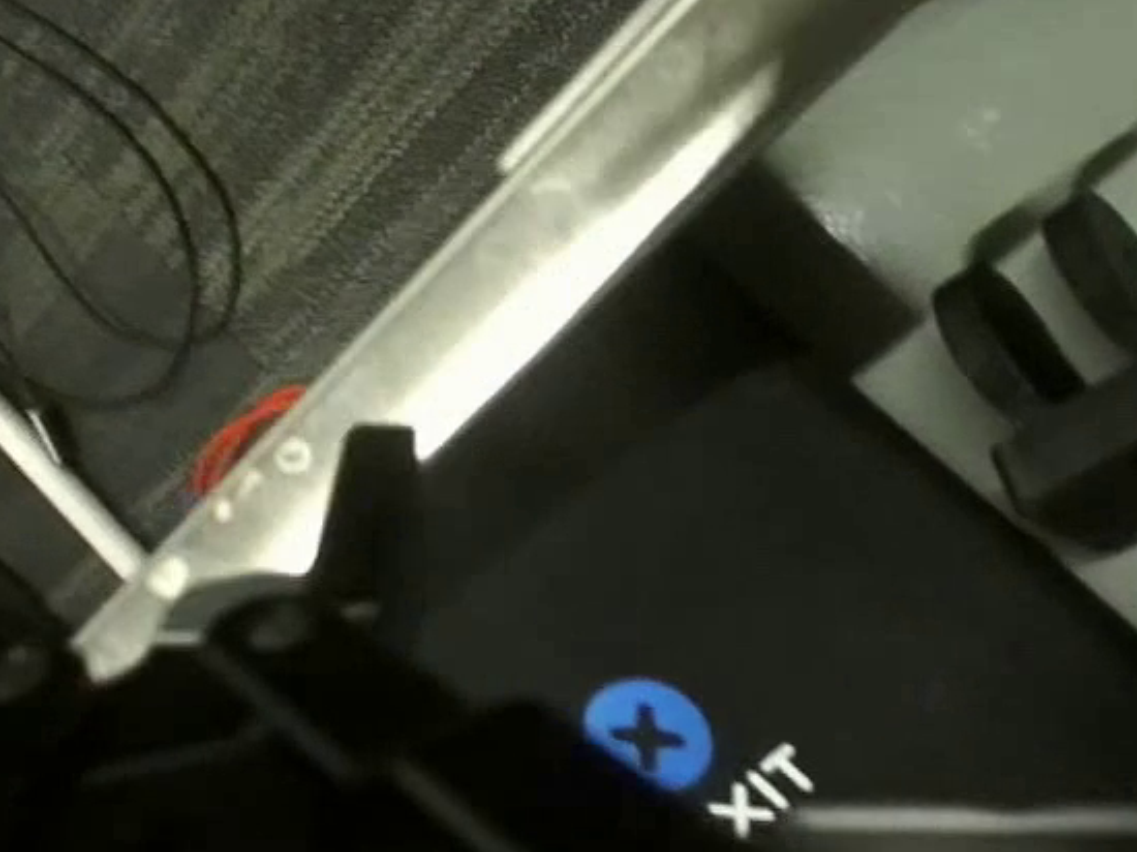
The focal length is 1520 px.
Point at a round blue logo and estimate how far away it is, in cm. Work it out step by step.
Location: (643, 722)
Edge pixels: (601, 691), (708, 768)
Size in pixels = √((708 − 601)² + (768 − 691)²) = 132 px
True size ≈ 2.1 cm
Distance = focal length × true size ÷ size in pixels = 1520 × 2.1 ÷ 132 = 24.2 cm
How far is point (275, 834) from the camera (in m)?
0.11
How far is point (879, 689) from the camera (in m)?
0.23
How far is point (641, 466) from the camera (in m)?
0.23
